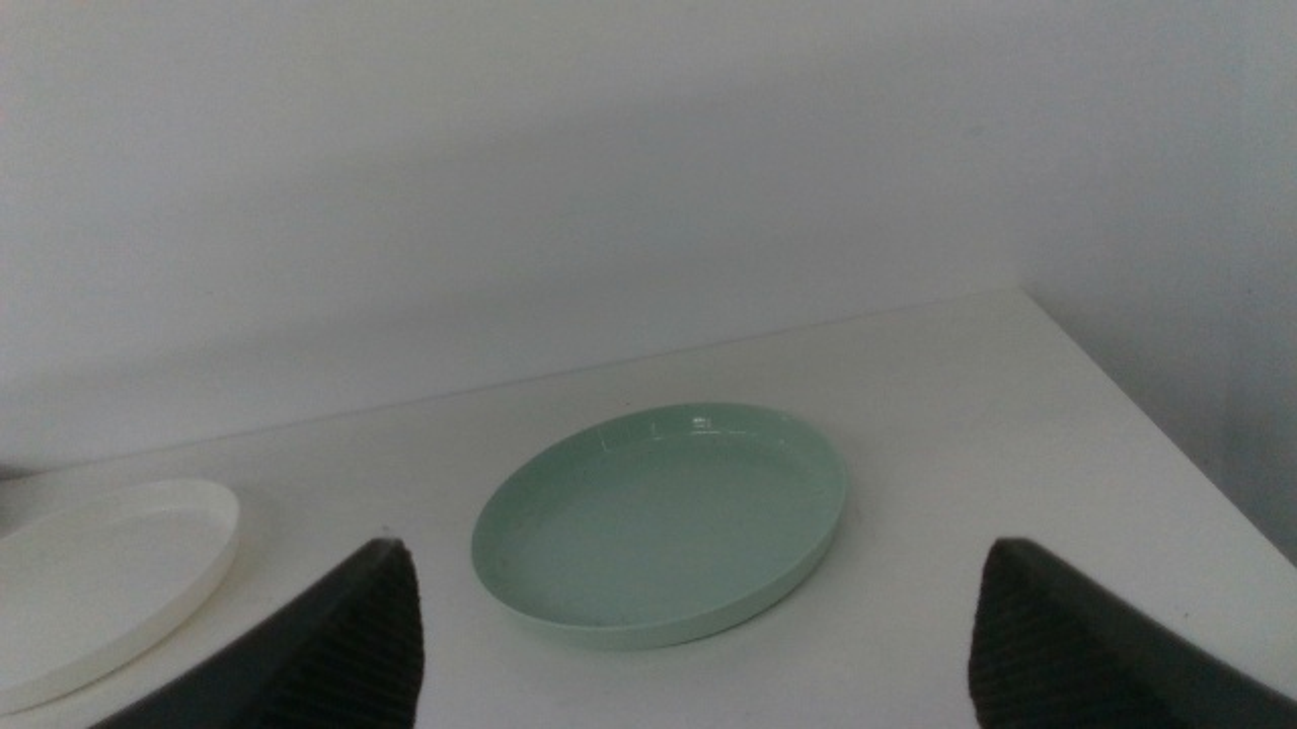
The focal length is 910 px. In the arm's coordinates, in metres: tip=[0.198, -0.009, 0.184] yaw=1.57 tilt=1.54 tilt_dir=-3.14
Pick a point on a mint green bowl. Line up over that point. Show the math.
Mint green bowl: pixel (663, 521)
Spot straight below the gripper: below the picture
Gap right in the picture: about -0.034 m
Gap up in the picture: about 0.296 m
Picture right, in the arm's axes = (cos(yaw), sin(yaw)) = (cos(1.57), sin(1.57)) = (0.001, 1.000)
Picture up, in the arm's axes = (-sin(yaw), cos(yaw)) = (-1.000, 0.001)
Move = gap right * picture right + gap up * picture up = -0.034 * (0.001, 1.000) + 0.296 * (-1.000, 0.001) = (-0.296, -0.034) m
New position = tip + move = (0.198, -0.009) + (-0.296, -0.034) = (-0.098, -0.043) m
Length of the move = sqrt((-0.296)^2 + (-0.034)^2) = 0.298 m
Lined up already (within 0.02 m)? 0.298 >= 0.02, so no
